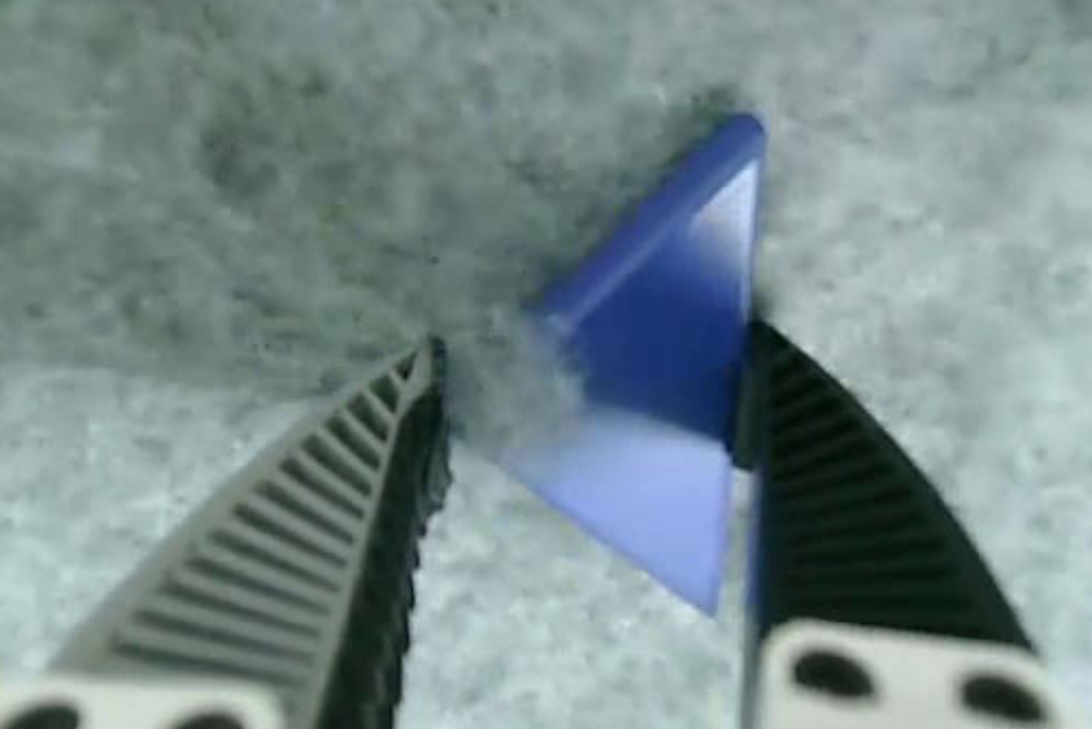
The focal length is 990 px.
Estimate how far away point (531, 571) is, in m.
0.127
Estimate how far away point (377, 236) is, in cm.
10.8
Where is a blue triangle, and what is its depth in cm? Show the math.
Position in the image: (651, 327)
Edge pixels: (554, 345), (740, 364)
Apparent span = sqrt((740 - 554)^2 + (364 - 345)^2) = 187 px
True span: about 2.2 cm
Distance = focal length * true span / apparent span = 990 * 2.2 / 187 = 11.6 cm
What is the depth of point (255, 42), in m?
0.099
